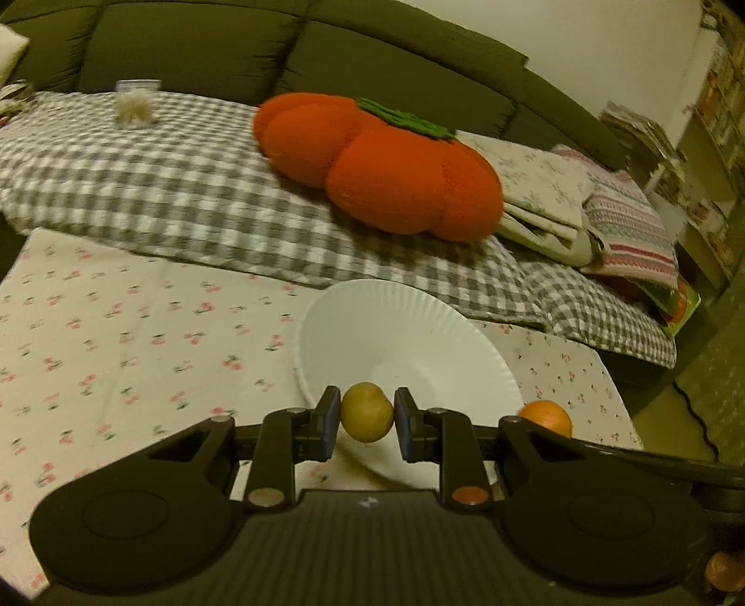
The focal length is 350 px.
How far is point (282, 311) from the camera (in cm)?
32.0
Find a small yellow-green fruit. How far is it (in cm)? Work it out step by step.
Location: (366, 407)
Endpoints: (349, 388), (381, 437)
Apparent span = sqrt((381 - 349)^2 + (437 - 388)^2) = 59 px
True span: about 2.4 cm
Distance from the camera = focal length * true span / apparent span = 350 * 2.4 / 59 = 14.2 cm
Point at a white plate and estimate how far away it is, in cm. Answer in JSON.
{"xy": [384, 333], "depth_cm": 32.9}
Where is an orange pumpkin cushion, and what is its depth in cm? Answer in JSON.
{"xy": [396, 179], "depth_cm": 33.8}
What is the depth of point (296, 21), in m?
0.612
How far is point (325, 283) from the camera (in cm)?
36.1
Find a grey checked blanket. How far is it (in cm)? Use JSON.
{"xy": [187, 188], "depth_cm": 31.9}
